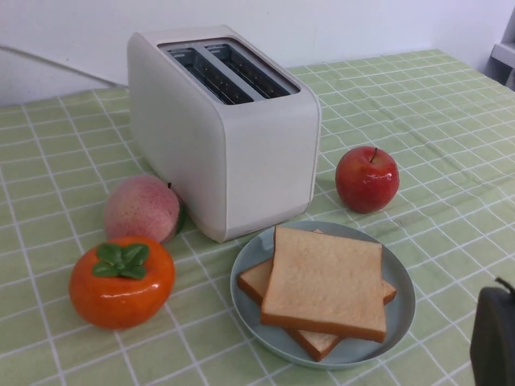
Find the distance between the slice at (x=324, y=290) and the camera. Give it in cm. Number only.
45.4
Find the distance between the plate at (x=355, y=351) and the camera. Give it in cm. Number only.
44.1
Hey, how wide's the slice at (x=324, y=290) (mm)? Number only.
108
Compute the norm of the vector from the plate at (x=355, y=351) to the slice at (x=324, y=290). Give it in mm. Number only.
62
